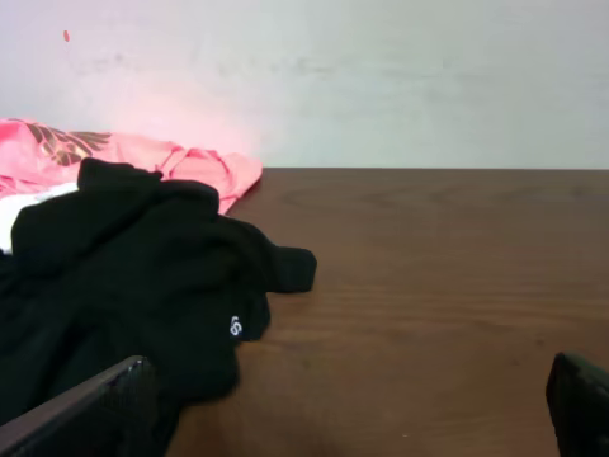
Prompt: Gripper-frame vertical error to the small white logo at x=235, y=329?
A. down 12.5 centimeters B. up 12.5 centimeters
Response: A. down 12.5 centimeters

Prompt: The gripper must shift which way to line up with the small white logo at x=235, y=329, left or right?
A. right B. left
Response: B. left

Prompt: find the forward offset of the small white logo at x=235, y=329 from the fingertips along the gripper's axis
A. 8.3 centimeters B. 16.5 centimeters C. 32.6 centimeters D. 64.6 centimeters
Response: B. 16.5 centimeters

